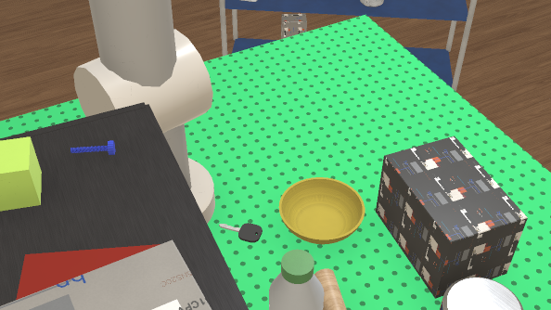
Who is nearer to the camera, the key at pixel (x=246, y=231) or the bolt at pixel (x=96, y=148)? Format: JSON
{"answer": "bolt"}
Now find how far the bolt at pixel (x=96, y=148) is from the key at pixel (x=246, y=231). Measure in m. Format: JSON
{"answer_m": 0.311}
I'd like to know the distance between the spot at pixel (x=398, y=6) and the spot at pixel (x=280, y=50). Measure in m. Format: JSON
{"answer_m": 1.403}
For this image, determine the depth of the spot at pixel (x=494, y=162). Measure in m. Format: JSON
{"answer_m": 0.949}
distance from camera to the spot at pixel (x=280, y=50)? Measure in m. Format: JSON
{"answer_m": 1.147}
Report the point-to-point distance between the spot at pixel (x=458, y=195) and the spot at pixel (x=407, y=118). Measure in m. Format: JSON
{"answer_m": 0.271}
Please tell me the depth of the spot at pixel (x=463, y=183) as seen from the camera. Measure in m. Format: JSON
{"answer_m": 0.780}
